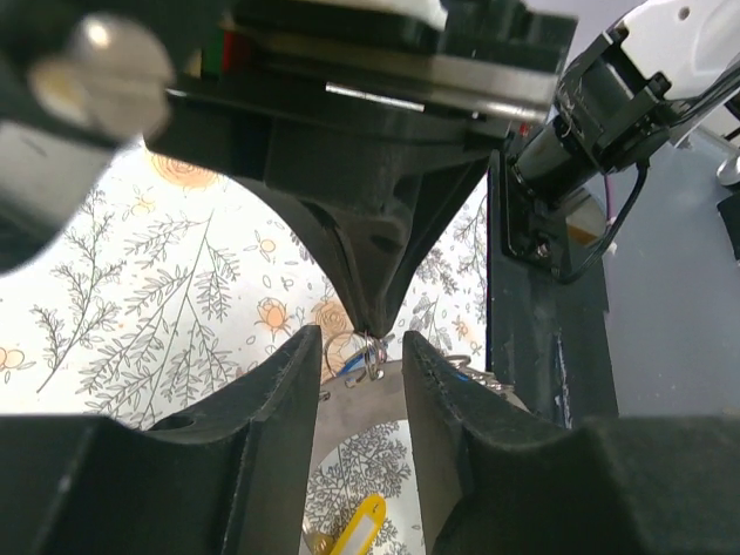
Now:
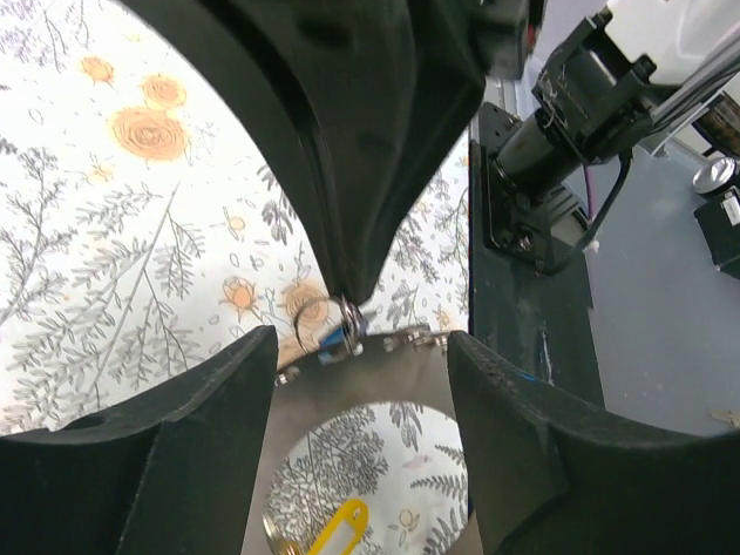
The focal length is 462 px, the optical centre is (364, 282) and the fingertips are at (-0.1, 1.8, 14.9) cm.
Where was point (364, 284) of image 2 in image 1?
[383, 323]
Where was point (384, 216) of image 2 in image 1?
[398, 275]
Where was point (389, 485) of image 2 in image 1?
[412, 488]
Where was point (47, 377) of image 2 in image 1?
[109, 399]
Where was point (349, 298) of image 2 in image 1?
[371, 333]
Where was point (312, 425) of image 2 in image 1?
[341, 438]
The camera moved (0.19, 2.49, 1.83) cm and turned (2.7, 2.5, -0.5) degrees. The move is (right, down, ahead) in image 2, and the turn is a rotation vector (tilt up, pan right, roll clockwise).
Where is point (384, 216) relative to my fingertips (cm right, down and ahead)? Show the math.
Match in image 1: (398, 275)
Lens distortion: small
Without the rotation = (398, 275) rotated by (-2.7, -2.5, 0.5) degrees = (378, 297)
Shift in y = 297 − 216 = 81 px
Pixels from centre = 297 − 282 = 15 px
Depth = (focal length × move down − pixels from centre × move ahead) / shift = (462 × 2.49 − 15 × 1.83) / 81 = (1150.38 − 27.45) / 81 = 1122.93 / 81 = 13.9 cm
Right of the camera = (x − centre x) × depth / focal length = (384 − 364) × 13.9 / 462 = 0.6 cm
Down from the camera = (y − centre y) × depth / focal length = (216 − 282) × 13.9 / 462 = -2.0 cm
From the fingertips = (right, down, depth) − fingertips = (0.6, -2.0, 13.9) − (-0.1, 1.8, 14.9) = (0.7, -3.8, -1.0) cm
Would closing now pinch that exact spot? no
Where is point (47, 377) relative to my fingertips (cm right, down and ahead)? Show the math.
Match in image 1: (109, 399)
Lens distortion: small
Without the rotation = (109, 399) rotated by (-2.7, -2.5, 0.5) degrees = (77, 423)
Shift in y = 423 − 377 = 46 px
Pixels from centre = 423 − 282 = 141 px
Depth = (focal length × move down − pixels from centre × move ahead) / shift = (462 × 2.49 − 141 × 1.83) / 46 = (1150.38 − 258.03) / 46 = 892.35 / 46 = 19.4 cm
Right of the camera ≈ -13.5 cm
Down from the camera ≈ 4.0 cm
From the fingertips = (right, down, depth) − fingertips = (-13.5, 4.0, 19.4) − (-0.1, 1.8, 14.9) = (-13.4, 2.2, 4.5) cm
Would closing now pinch that exact spot? no
